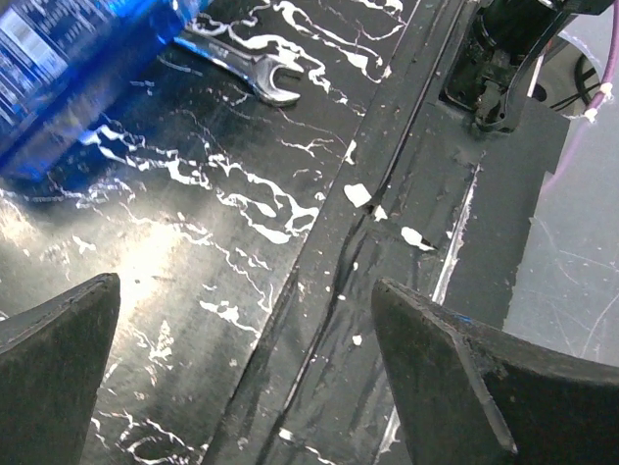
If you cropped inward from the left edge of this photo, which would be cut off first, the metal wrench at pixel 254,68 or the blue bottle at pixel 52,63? The blue bottle.
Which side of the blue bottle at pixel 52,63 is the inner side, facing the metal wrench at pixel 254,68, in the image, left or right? Right.
